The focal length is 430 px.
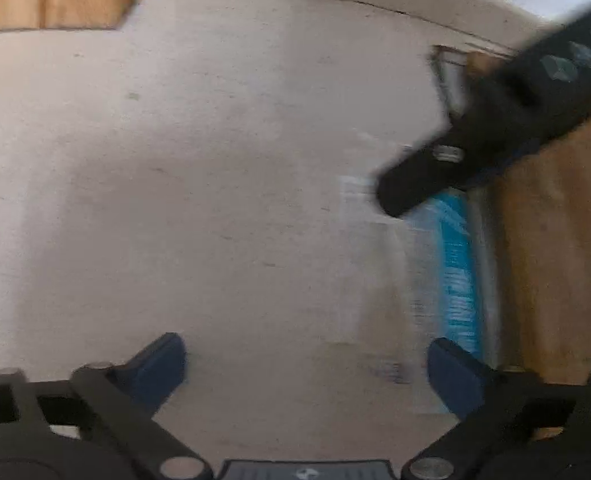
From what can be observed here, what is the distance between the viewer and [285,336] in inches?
7.43

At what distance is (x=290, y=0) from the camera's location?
302 mm

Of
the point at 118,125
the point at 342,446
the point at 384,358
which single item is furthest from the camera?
the point at 118,125

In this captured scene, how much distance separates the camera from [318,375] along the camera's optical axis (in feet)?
0.60

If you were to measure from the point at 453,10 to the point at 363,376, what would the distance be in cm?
28.8

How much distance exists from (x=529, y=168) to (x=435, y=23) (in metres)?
0.15

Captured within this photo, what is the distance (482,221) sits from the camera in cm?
22.1

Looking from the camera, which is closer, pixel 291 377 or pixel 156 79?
pixel 291 377

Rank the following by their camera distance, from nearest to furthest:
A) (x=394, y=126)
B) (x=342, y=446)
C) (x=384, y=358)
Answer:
(x=342, y=446) → (x=384, y=358) → (x=394, y=126)

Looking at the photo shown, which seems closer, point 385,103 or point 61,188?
point 61,188

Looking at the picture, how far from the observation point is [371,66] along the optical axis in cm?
29.6

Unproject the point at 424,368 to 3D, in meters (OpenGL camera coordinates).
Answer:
(0.061, -0.061, -0.190)

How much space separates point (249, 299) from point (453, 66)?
25.6 cm

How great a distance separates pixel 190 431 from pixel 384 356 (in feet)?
0.31

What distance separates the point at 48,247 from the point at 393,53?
0.922 ft

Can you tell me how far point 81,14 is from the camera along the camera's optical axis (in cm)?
23.0

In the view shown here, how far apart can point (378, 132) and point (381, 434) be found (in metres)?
0.18

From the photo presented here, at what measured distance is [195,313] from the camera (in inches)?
7.39

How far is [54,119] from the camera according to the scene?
230 mm

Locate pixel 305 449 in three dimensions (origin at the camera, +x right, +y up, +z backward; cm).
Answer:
(0.4, -8.8, -16.4)

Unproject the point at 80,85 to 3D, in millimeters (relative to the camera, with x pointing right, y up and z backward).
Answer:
(-144, 104, -247)

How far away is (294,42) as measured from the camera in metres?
0.30

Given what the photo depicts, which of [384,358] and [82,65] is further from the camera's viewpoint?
[82,65]
